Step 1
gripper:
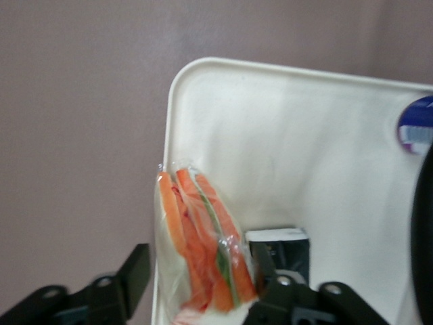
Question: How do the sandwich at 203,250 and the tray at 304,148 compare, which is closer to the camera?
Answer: The sandwich sits closer.

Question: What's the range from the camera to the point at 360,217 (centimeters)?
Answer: Estimated at 23.9 cm.

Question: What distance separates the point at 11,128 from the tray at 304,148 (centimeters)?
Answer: About 25.1 cm, straight-line.

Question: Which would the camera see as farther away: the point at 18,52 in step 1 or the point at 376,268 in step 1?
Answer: The point at 376,268 in step 1, it's more distant.

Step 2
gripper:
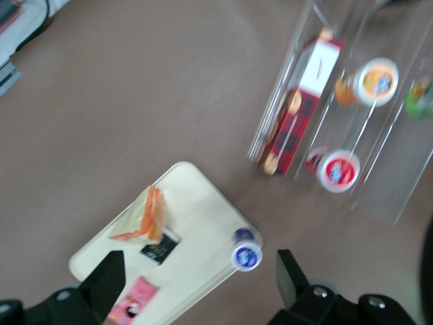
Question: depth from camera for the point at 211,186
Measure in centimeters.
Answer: The point at 211,186 sits about 55.1 cm away.

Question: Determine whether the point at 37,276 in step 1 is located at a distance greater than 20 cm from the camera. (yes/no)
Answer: yes

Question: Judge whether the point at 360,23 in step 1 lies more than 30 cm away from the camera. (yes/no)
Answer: no

